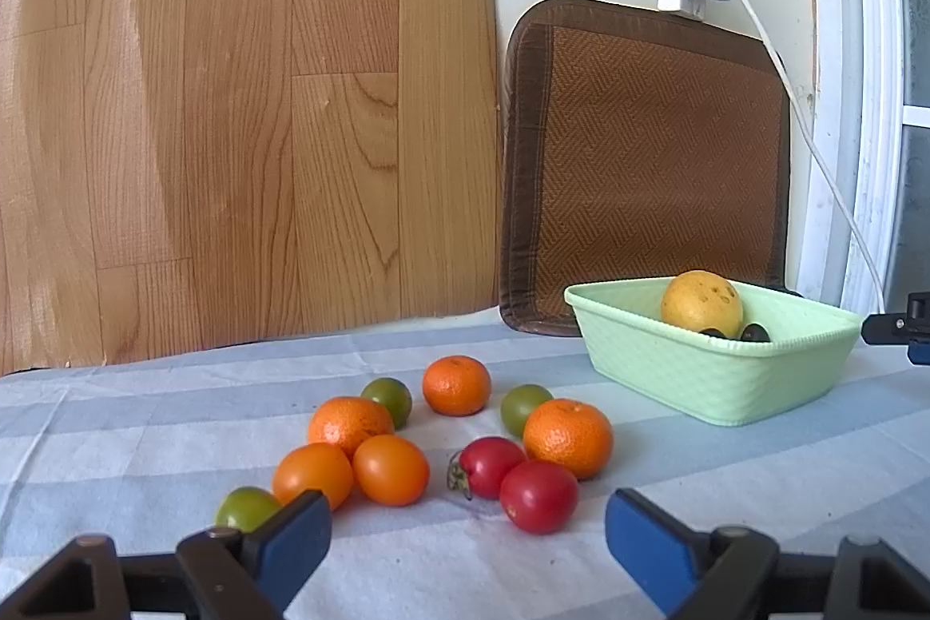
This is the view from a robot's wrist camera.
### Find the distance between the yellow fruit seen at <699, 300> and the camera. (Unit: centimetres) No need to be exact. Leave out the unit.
41

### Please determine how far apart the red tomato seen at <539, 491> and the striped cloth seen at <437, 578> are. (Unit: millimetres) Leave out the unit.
50

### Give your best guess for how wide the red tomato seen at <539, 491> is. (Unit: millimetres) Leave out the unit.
30

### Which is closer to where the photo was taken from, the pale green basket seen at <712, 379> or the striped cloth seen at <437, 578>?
striped cloth

